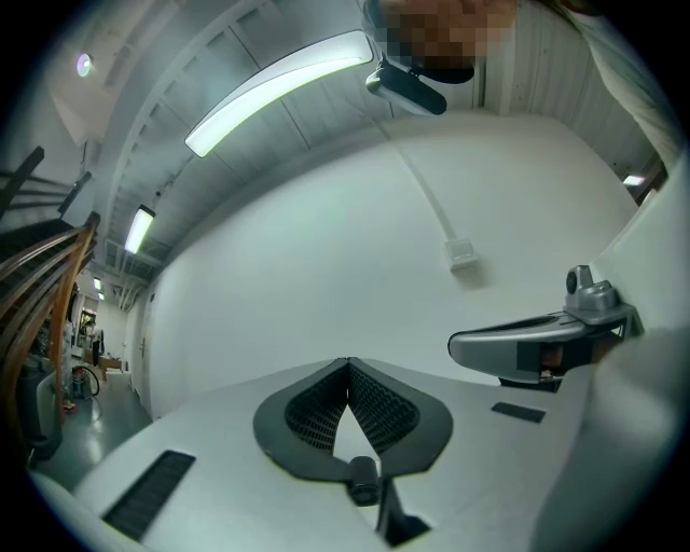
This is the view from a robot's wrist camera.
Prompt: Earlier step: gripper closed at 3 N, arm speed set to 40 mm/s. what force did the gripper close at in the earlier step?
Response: The gripper closed at 3 N.

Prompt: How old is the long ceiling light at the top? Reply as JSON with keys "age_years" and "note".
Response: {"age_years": null, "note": "can't tell the light's age from a photo"}

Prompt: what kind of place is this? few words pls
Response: indoor workshop or storage-type space

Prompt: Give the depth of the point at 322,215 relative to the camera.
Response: 74.4 cm

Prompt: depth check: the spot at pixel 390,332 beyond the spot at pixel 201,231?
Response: No

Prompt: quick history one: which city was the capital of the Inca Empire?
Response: Cusco was the capital of the Inca Empire.

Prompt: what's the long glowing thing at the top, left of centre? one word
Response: Light

